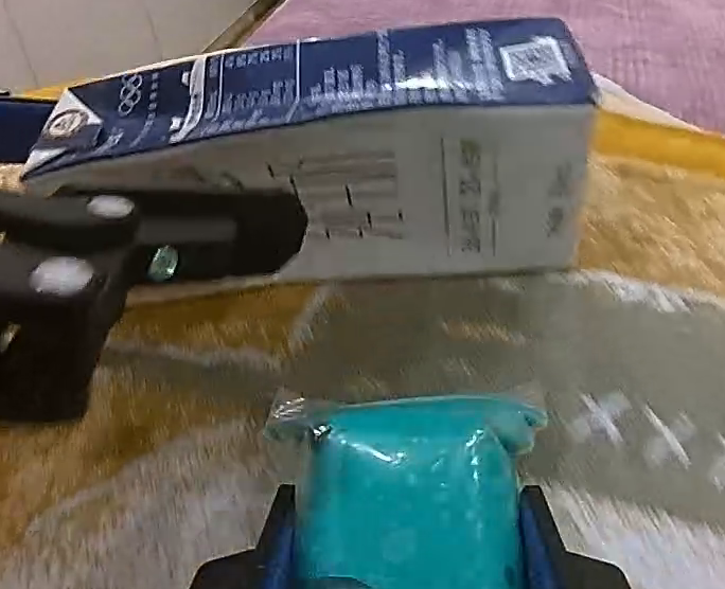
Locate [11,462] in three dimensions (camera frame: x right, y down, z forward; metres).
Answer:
(-0.093, 0.042, 0.150)

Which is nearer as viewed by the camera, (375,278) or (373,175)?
(373,175)

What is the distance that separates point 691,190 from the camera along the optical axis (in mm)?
176

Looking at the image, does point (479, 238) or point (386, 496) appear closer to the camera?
point (386, 496)

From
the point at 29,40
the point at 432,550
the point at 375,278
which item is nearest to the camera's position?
the point at 432,550

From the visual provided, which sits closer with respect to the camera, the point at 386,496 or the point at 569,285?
the point at 386,496

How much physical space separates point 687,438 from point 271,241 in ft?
0.33

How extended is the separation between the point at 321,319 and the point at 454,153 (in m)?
0.06

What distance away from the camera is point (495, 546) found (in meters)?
0.10

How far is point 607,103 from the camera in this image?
21.3 cm

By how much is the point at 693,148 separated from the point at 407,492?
0.501 ft

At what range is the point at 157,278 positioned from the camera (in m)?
0.11

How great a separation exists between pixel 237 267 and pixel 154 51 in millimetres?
1646

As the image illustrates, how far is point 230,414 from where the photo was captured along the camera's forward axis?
0.15 meters

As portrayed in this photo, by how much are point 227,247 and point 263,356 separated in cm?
4.9

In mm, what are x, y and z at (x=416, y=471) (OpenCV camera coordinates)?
(9, 30, 106)

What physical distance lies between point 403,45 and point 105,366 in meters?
0.11

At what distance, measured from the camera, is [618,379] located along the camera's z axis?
0.465 feet

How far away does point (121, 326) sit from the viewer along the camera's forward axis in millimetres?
174

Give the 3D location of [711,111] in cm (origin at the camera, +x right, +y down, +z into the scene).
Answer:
(33.4, -18.5, 55.4)

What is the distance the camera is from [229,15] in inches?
73.02

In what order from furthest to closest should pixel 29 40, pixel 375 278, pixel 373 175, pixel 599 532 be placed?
pixel 29 40 → pixel 375 278 → pixel 373 175 → pixel 599 532

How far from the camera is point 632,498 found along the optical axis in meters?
0.12
